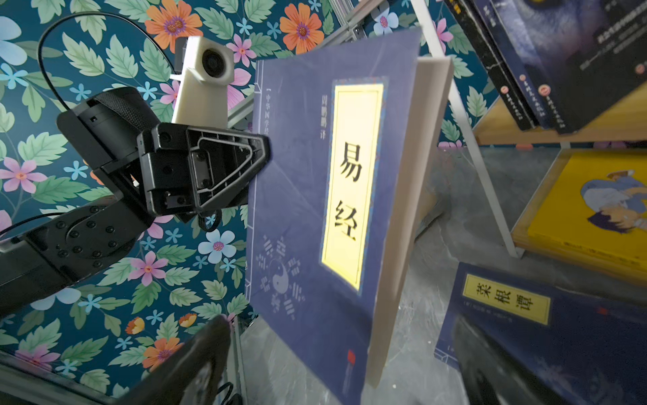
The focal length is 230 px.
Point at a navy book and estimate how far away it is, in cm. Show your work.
Location: (315, 210)
Edge pixels: (302, 361), (360, 40)
Apparent size = sqrt((360 - 302)^2 + (361 - 40)^2) = 326 px
Actual size ≈ 18.8 cm
Depth = focal length * actual size / apparent size = 230 * 18.8 / 326 = 13.3 cm
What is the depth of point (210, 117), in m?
0.216
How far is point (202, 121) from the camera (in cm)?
21.2
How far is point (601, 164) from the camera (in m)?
0.309
